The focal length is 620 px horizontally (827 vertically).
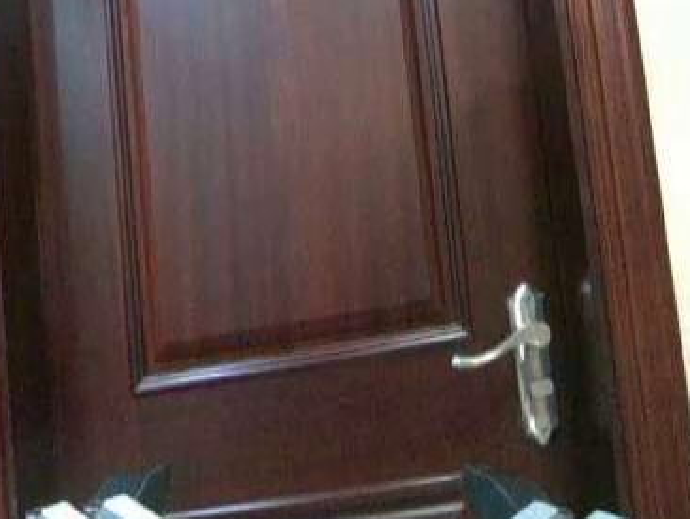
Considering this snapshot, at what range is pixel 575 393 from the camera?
0.752 meters

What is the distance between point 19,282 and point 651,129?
753 mm

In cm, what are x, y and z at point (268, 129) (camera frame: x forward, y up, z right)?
(81.7, 13.0, -10.4)

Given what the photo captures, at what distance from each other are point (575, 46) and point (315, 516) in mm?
515

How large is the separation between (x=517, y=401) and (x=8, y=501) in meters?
0.620

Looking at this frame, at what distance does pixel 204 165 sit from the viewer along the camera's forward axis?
32.07 inches

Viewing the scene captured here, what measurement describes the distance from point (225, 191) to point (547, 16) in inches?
16.86

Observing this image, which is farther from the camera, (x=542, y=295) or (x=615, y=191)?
(x=542, y=295)

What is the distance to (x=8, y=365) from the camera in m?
0.710

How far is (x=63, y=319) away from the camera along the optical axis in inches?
31.32

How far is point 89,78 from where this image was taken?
827 millimetres

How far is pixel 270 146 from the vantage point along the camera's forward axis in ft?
2.672

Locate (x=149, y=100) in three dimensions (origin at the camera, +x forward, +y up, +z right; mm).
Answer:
(823, 163, -269)

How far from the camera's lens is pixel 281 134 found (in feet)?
2.674

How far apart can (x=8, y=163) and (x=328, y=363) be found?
1.504ft

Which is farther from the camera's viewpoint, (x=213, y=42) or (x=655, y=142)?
(x=213, y=42)

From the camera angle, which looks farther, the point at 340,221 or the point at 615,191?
the point at 340,221

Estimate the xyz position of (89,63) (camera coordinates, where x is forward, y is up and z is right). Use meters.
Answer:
(0.829, 0.206, -0.358)

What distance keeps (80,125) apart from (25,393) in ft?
0.926

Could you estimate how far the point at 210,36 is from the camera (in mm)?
830

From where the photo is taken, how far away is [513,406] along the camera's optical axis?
77.3cm
